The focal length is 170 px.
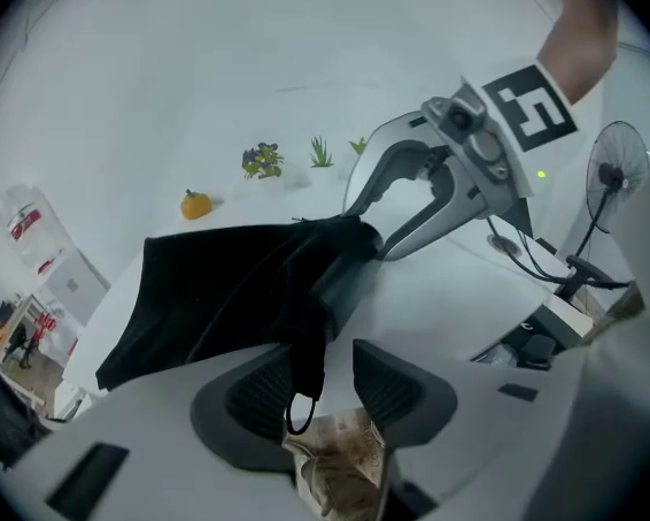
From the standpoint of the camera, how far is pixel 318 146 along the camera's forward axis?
0.441m

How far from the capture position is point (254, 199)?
510mm

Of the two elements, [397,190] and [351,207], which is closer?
[351,207]

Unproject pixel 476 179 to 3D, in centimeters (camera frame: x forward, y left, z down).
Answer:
(10.2, -11.7, -6.2)

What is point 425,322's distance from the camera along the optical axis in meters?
0.151

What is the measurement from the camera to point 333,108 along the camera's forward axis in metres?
0.435

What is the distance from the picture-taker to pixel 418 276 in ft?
0.649

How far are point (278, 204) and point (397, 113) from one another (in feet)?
1.704

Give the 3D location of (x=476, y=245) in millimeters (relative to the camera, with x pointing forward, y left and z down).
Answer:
(230, -245, -23)

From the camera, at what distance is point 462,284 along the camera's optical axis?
0.178 m

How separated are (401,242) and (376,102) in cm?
59.4

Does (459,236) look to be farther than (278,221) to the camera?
No

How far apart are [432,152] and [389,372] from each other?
0.514ft

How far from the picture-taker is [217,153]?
1.454 ft

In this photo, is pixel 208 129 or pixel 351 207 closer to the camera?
pixel 351 207

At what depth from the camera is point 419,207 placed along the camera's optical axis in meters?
0.351

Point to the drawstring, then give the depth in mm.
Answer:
(300, 406), 110 mm

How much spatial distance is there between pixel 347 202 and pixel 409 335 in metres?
0.132
